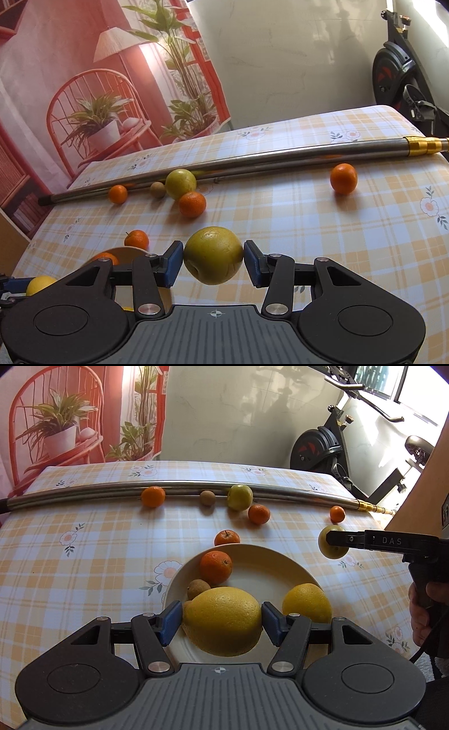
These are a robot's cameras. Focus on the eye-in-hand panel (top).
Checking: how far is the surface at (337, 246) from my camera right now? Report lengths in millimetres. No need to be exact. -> 193
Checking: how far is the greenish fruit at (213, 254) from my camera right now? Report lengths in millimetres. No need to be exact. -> 126
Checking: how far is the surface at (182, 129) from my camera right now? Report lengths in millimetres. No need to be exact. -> 1056
